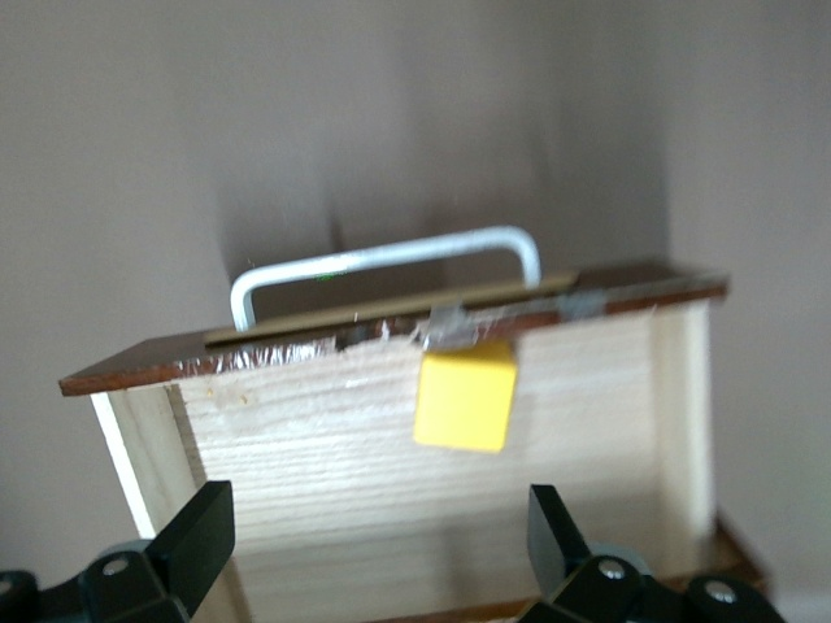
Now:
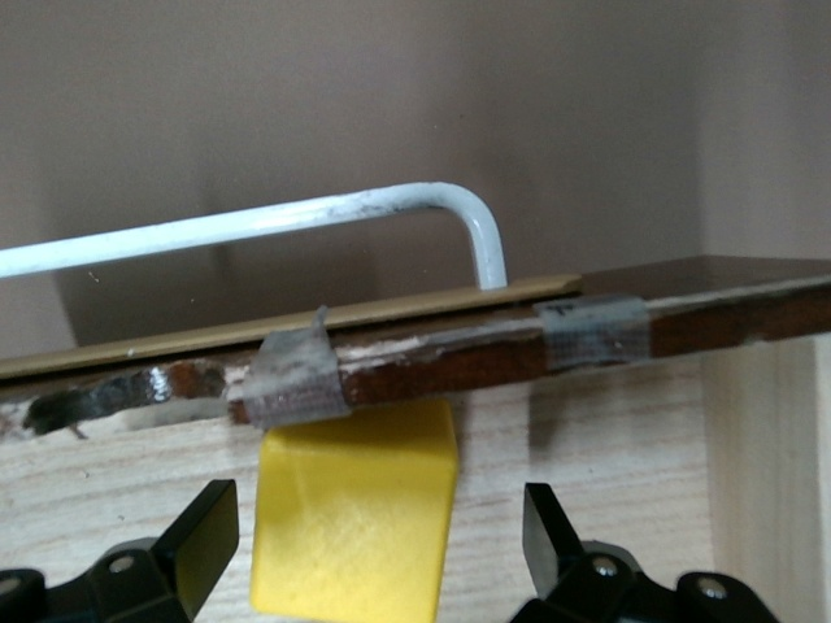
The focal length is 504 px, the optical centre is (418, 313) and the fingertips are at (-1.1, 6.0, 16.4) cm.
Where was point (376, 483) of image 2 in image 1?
[481, 381]
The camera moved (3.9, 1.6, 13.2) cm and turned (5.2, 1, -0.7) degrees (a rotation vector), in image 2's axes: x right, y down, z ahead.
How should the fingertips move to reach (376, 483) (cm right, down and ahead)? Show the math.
Same point in image 1: (481, 381)
Lens distortion: small
With the camera's turn undone = (481, 381) rotated by (-5.2, -1, 0.7) degrees = (472, 429)
Shift in x = 472 - 376 = 96 px
Pixels from centre = 472 - 418 = 54 px
Depth = (focal length * move right - pixels from centre * move ahead) / shift = (504 * 3.9 - 54 * 13.2) / 96 = (1965.6 - 712.8) / 96 = 1252.8 / 96 = 13.0 cm
Right of the camera = (x - centre x) * depth / focal length = (376 - 418) * 13.0 / 504 = -1.1 cm
Down from the camera = (y - centre y) * depth / focal length = (483 - 313) * 13.0 / 504 = 4.4 cm
From the fingertips = (right, down, depth) - fingertips = (-1.1, 4.4, 13.0) - (-1.1, 6.0, 16.4) = (0.0, -1.6, -3.4) cm
Between the fingers? no
